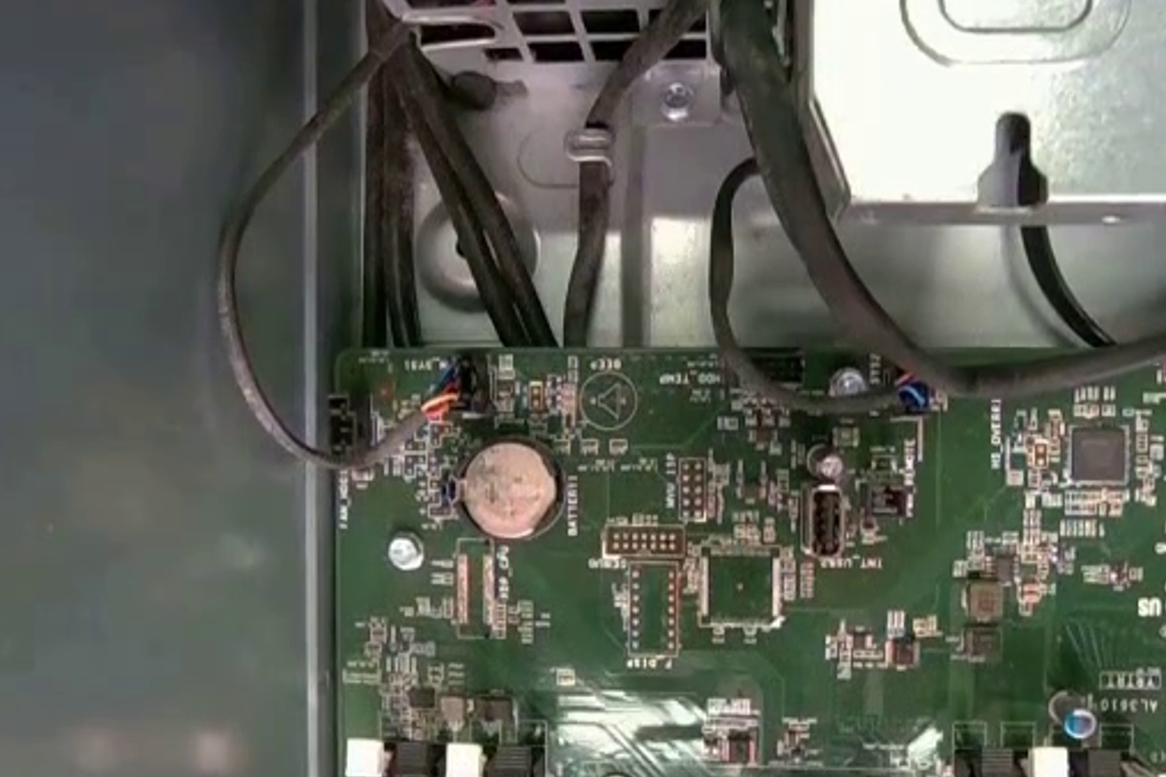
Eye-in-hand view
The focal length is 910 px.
What's the grasp width for the chip at (1098,444), in inches? Leave out the unit.
0.5

What is the distance between the chip at (1098,444) and the green motherboard at (1098,605), measured point to point, in inches? Leave out the unit.
1.3

